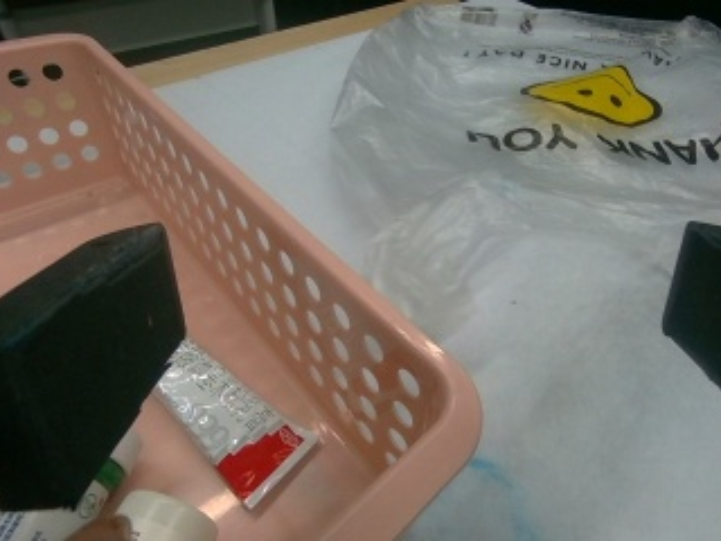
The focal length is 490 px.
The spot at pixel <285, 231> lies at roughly sixteen centimetres from the camera.
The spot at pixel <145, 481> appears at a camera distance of eighteen centimetres.
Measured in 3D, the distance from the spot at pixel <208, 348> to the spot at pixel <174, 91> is twenty-seven centimetres.
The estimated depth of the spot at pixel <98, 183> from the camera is thirty centimetres.
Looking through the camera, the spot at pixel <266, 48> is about forty-nine centimetres away.
